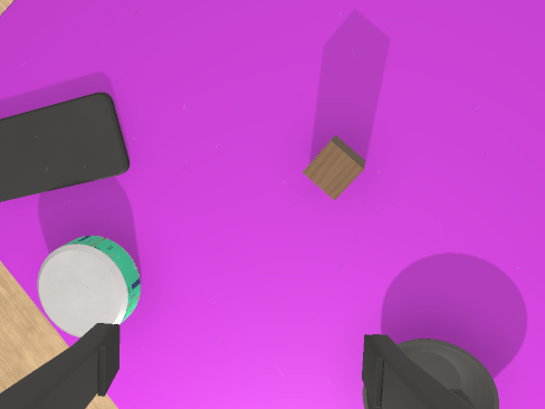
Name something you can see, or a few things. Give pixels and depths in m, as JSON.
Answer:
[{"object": "phone", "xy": [48, 148], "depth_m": 0.497}, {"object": "block", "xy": [335, 168], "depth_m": 0.422}, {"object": "can", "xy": [88, 284], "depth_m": 0.488}]

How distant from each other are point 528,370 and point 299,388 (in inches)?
7.19

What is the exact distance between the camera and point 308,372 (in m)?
0.505

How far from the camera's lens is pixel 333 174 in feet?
1.390

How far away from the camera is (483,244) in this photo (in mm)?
454

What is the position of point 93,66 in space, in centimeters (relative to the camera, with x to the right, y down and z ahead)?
(-15.1, -11.6, 48.2)

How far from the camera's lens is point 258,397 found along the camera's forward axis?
520 mm

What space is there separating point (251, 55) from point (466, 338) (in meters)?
0.279

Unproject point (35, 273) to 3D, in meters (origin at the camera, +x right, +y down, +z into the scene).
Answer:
(-0.221, 0.064, 0.537)

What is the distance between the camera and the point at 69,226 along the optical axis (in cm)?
51.9

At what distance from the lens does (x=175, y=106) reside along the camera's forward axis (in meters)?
0.476

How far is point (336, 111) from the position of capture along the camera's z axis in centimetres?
45.2

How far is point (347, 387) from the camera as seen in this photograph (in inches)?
19.74
